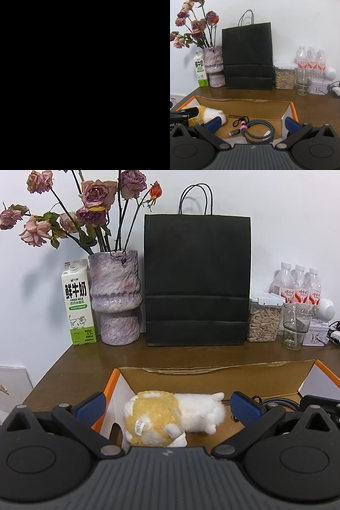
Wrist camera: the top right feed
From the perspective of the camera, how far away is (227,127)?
265 mm

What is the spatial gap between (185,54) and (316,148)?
91.2 centimetres

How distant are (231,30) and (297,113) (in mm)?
472

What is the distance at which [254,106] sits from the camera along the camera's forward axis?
0.277m

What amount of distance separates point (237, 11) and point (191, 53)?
1.560 feet

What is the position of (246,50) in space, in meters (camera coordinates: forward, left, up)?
(0.445, 0.041, 0.167)

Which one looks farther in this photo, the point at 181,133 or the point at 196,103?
the point at 196,103

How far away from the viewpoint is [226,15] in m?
0.479

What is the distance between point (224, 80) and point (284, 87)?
348 millimetres

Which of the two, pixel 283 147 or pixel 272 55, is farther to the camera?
pixel 272 55

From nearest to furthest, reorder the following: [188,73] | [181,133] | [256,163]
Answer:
[256,163]
[181,133]
[188,73]

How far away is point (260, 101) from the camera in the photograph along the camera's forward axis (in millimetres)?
268

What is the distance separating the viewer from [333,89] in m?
0.421

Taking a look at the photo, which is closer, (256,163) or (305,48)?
(256,163)

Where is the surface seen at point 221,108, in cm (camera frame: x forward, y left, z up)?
(30.6, 11.3, -7.7)

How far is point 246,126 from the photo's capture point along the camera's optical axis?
24.8 cm

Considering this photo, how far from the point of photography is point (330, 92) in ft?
1.380

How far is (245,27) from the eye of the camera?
1.332 feet

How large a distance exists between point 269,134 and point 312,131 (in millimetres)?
168

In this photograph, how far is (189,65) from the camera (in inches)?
26.62

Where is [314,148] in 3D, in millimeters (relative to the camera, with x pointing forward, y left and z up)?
(43, -38, -39)

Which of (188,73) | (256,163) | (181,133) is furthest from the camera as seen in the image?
(188,73)

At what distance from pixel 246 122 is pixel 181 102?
40.3 cm
